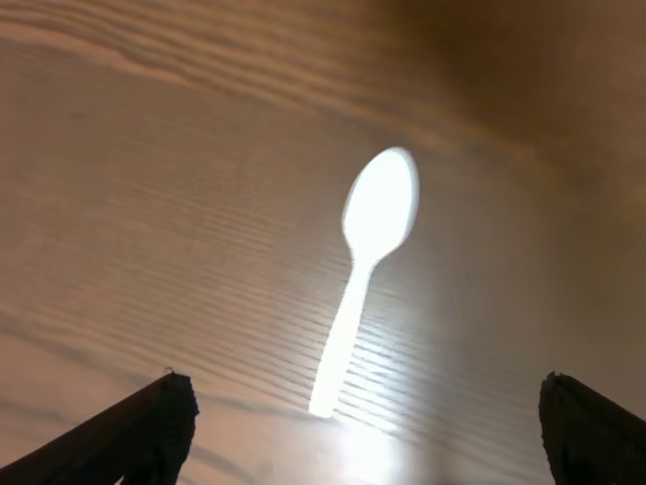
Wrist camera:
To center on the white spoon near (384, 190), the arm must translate right.
